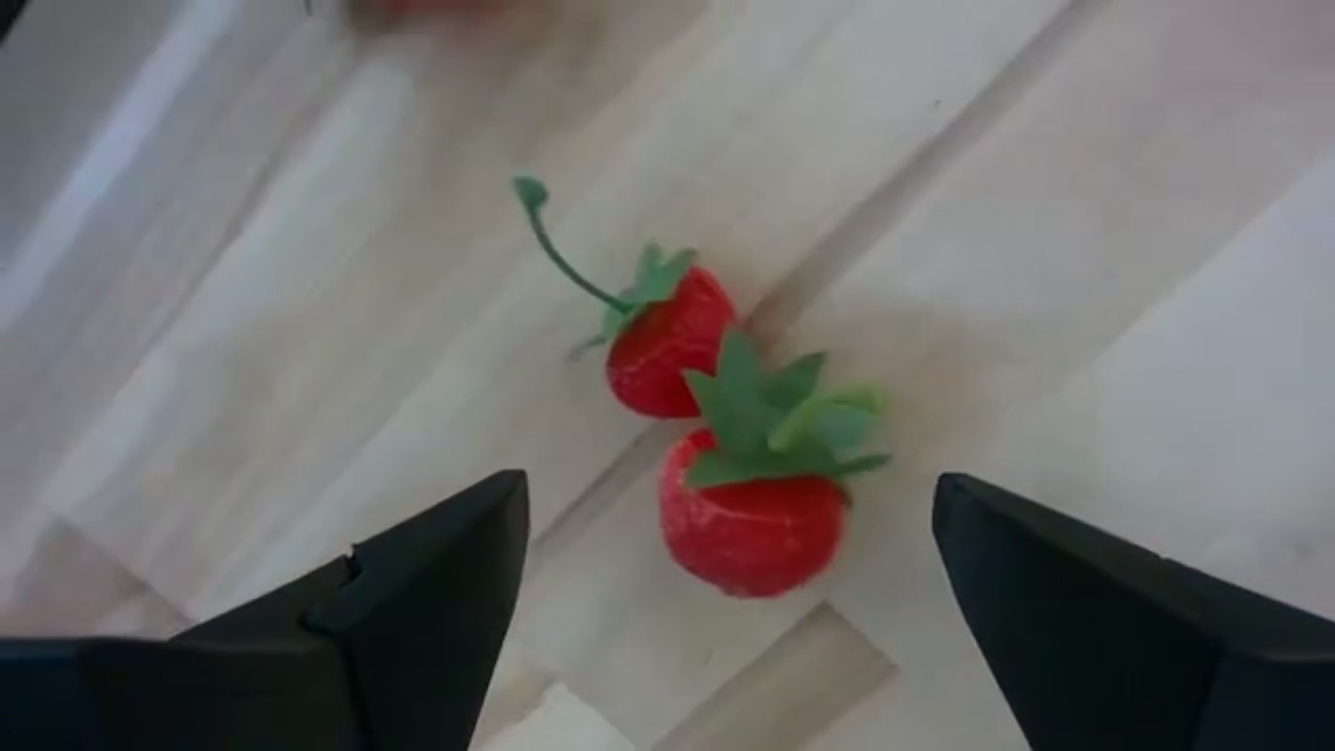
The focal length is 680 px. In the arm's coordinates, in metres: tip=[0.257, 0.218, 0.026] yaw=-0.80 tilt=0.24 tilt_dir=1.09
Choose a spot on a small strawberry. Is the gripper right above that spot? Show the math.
Small strawberry: pixel (754, 497)
Spot straight below the gripper: (735, 500)
Gap right in the image ≈ 0.003 m
Gap up in the image ≈ 0.001 m
Image right, in the arm's axes = (cos(yaw), sin(yaw)) = (cos(-0.80), sin(-0.80)) = (0.697, -0.717)
Image up, in the arm's axes = (-sin(yaw), cos(yaw)) = (0.717, 0.697)
Move = gap right * image right + gap up * image up = 0.003 * (0.697, -0.717) + 0.001 * (0.717, 0.697) = (0.003, -0.001) m
Goal = tip + move = (0.257, 0.218) + (0.003, -0.001) = (0.260, 0.217) m
Distance to move = sqrt(0.003^2 + (-0.001)^2) = 0.003 m
Lined up (within 0.02 m)? 0.003 < 0.02, so yes
